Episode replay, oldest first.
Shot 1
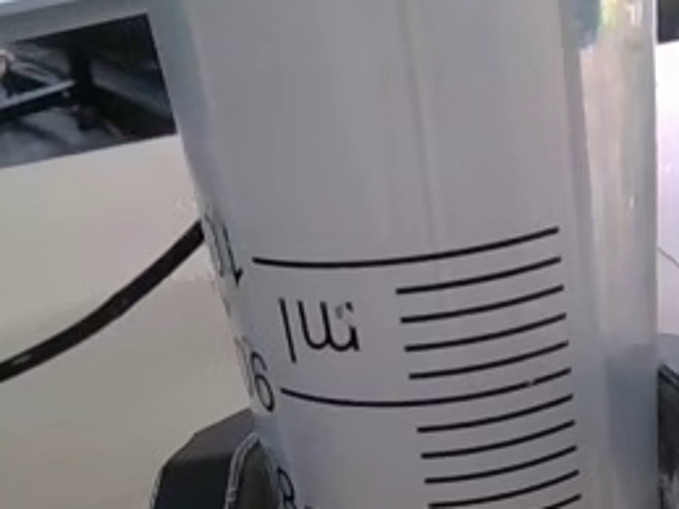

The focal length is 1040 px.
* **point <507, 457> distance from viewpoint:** 7.3 centimeters
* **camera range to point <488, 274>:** 7.0 centimeters
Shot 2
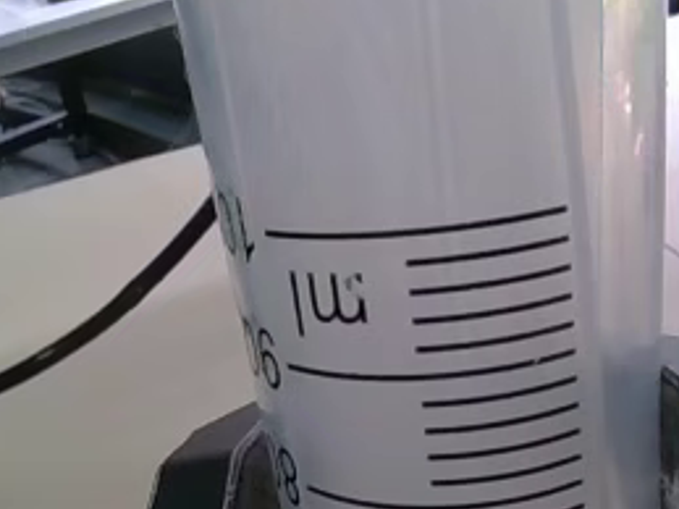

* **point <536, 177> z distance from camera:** 7.0 centimeters
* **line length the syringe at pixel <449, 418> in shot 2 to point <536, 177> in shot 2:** 1.8 centimeters
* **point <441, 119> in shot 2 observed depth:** 6.9 centimeters
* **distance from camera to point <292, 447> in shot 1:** 7.9 centimeters
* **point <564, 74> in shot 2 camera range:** 7.0 centimeters
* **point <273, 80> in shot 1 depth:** 6.9 centimeters
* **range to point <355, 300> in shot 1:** 7.1 centimeters
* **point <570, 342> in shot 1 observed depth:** 7.3 centimeters
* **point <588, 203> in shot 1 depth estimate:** 7.2 centimeters
